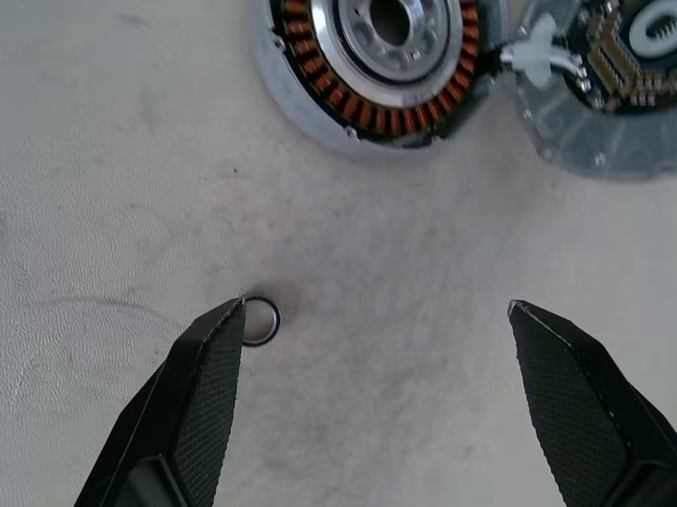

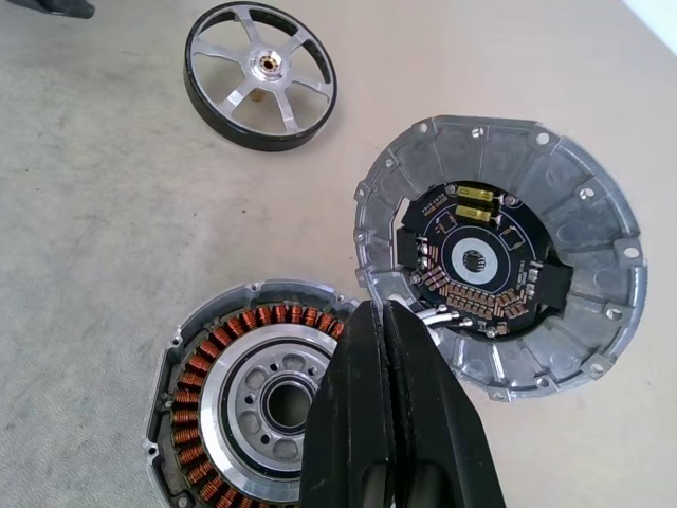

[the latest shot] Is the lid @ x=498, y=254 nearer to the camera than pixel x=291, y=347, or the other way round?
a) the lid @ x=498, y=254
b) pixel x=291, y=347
a
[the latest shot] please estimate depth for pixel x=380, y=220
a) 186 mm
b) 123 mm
b
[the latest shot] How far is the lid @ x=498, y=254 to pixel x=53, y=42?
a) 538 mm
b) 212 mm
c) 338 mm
b
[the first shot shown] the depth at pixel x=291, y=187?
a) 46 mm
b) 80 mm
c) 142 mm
c
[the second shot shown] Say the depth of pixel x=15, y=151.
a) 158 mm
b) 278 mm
a
